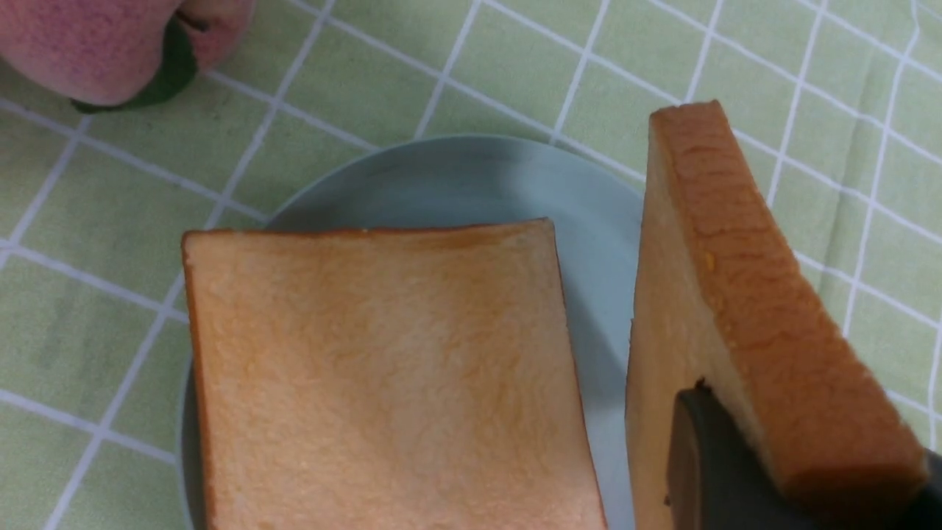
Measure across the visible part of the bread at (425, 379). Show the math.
Actual size ≈ 10.6 cm
Opposite edges: (197, 387), (575, 374)
Size in the image = sqrt((575 - 197)^2 + (387 - 374)^2) = 378 px
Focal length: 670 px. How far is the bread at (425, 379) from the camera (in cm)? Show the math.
Distance = focal length * actual size / size in the image = 670 * 10.6 / 378 = 18.8 cm
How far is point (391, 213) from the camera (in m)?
0.23
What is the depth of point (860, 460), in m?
0.07
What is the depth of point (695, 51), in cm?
29.4
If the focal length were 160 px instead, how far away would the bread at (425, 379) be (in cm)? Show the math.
Distance = focal length * actual size / size in the image = 160 * 10.6 / 378 = 4.5 cm
